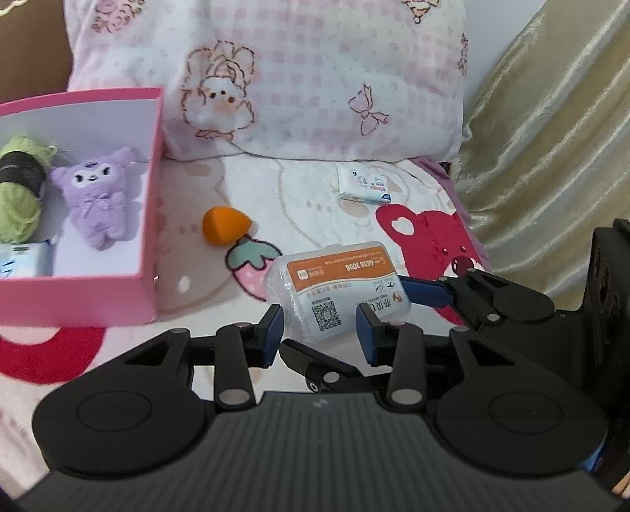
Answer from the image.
Weighing the spot at pixel x=297, y=329 against the spot at pixel x=412, y=294 for camera distance, the nearer is the spot at pixel x=297, y=329.
Seen from the camera, of the spot at pixel x=496, y=280 and the spot at pixel x=193, y=281 the further one is the spot at pixel x=193, y=281.
Of the spot at pixel x=204, y=373 and the spot at pixel x=110, y=428, the one in front from the camera's view is the spot at pixel x=110, y=428.
In this image, the depth of the spot at pixel x=364, y=312 is roughly 0.129m.
From the spot at pixel x=204, y=373 to the spot at pixel x=496, y=280 it is 0.244m.
